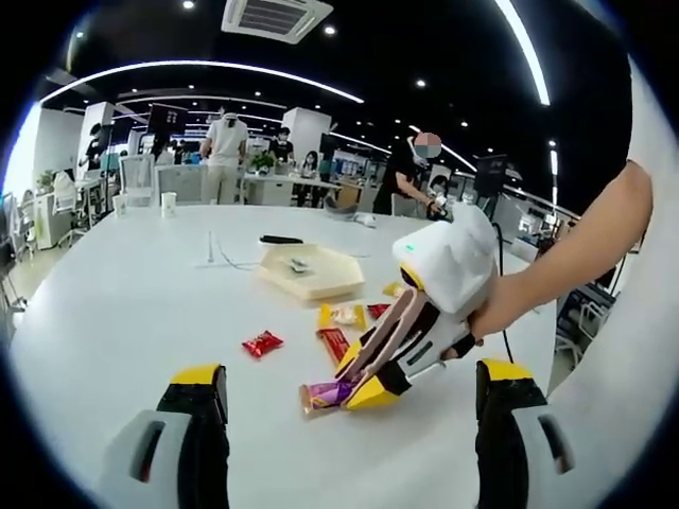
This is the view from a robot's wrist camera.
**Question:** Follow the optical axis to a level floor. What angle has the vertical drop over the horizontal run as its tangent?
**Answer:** ~20°

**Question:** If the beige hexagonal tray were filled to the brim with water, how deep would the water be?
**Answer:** ~2.4 cm

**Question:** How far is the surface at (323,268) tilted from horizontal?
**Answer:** ~2°

